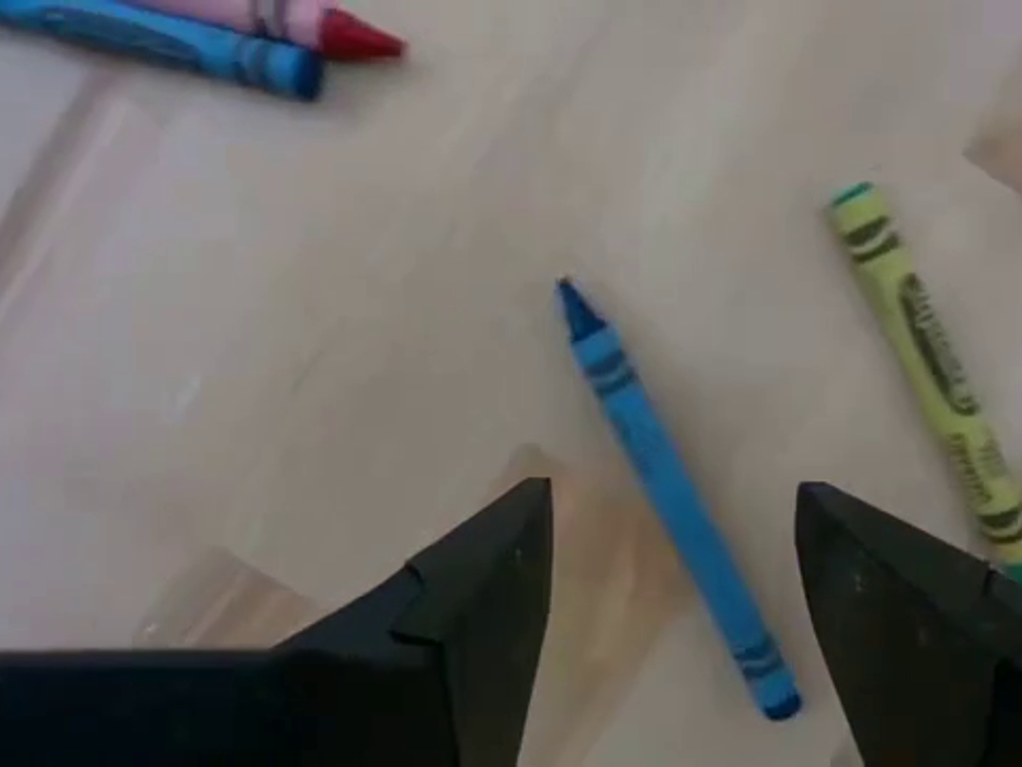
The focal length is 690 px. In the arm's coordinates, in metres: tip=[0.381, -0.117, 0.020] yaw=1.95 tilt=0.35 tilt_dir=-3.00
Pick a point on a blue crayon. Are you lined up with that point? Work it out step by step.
Blue crayon: pixel (597, 348)
Where the gripper would land: (660, 491)
Error right in the image: about -0.012 m
Error up in the image: about 0.026 m
Image right, in the arm's axes = (cos(yaw), sin(yaw)) = (cos(1.95), sin(1.95)) = (-0.370, 0.929)
Image up, in the arm's axes = (-sin(yaw), cos(yaw)) = (-0.929, -0.370)
Move = error right * image right + error up * image up = -0.012 * (-0.370, 0.929) + 0.026 * (-0.929, -0.370) = (-0.020, -0.021) m
New position = tip + move = (0.381, -0.117) + (-0.020, -0.021) = (0.361, -0.138) m
Length of the move = sqrt((-0.020)^2 + (-0.021)^2) = 0.029 m
Lined up (within 0.02 m)? 0.029 >= 0.02, so no
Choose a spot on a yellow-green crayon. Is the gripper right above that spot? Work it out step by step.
Yellow-green crayon: pixel (856, 211)
Where the gripper would land: (660, 491)
Error right in the image: about 0.036 m
Error up in the image: about 0.052 m
Image right, in the arm's axes = (cos(yaw), sin(yaw)) = (cos(1.95), sin(1.95)) = (-0.370, 0.929)
Image up, in the arm's axes = (-sin(yaw), cos(yaw)) = (-0.929, -0.370)
Move = error right * image right + error up * image up = 0.036 * (-0.370, 0.929) + 0.052 * (-0.929, -0.370) = (-0.062, 0.014) m
New position = tip + move = (0.381, -0.117) + (-0.062, 0.014) = (0.319, -0.103) m
Length of the move = sqrt((-0.062)^2 + 0.014^2) = 0.064 m
Lined up (within 0.02 m)? 0.064 >= 0.02, so no
